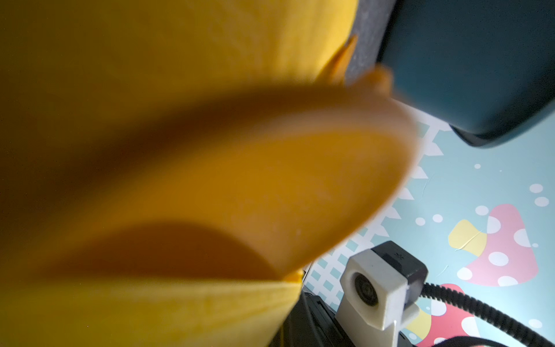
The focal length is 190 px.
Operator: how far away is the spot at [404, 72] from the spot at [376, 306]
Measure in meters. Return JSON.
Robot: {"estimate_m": 0.125}
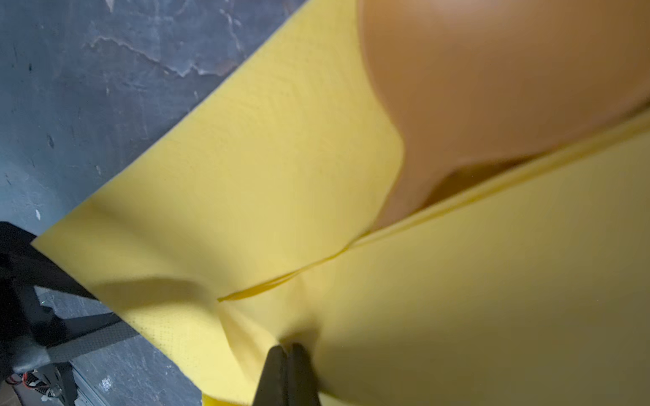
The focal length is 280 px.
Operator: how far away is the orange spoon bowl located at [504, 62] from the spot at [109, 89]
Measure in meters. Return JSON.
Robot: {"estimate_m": 0.123}
